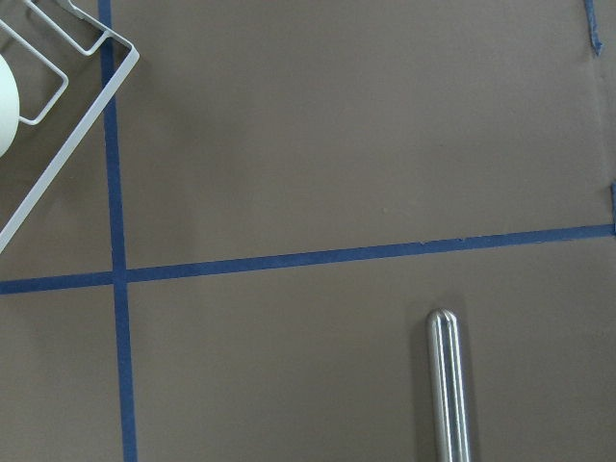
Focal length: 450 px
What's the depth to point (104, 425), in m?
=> 0.328 m.
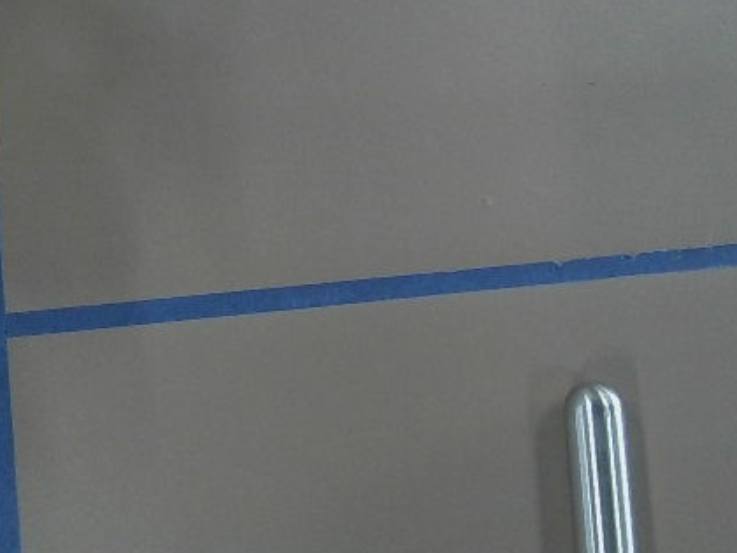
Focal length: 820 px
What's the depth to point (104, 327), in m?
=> 0.334 m.
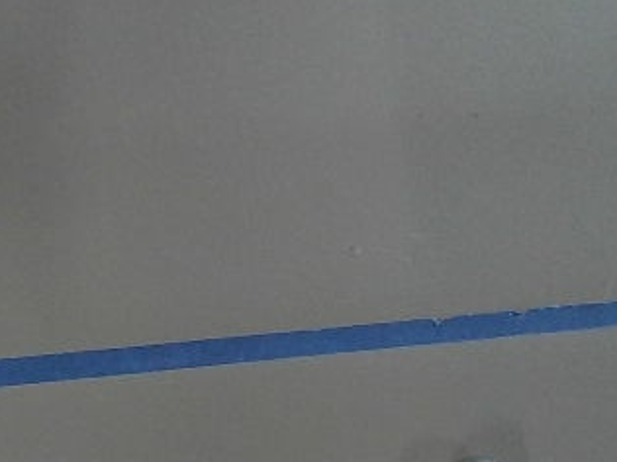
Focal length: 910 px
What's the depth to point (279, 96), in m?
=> 0.349 m.
